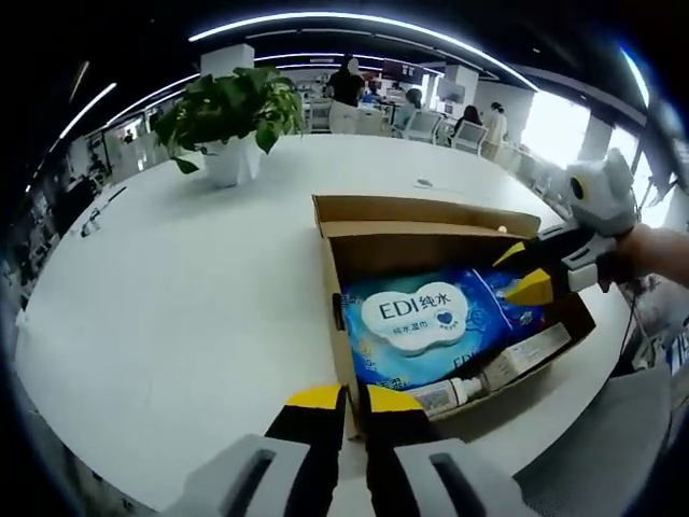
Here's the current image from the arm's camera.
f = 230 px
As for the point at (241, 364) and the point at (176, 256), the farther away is the point at (176, 256).
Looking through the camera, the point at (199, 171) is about 54.3 cm away.
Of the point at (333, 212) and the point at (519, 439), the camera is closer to the point at (519, 439).
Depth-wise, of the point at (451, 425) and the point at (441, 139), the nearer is the point at (451, 425).
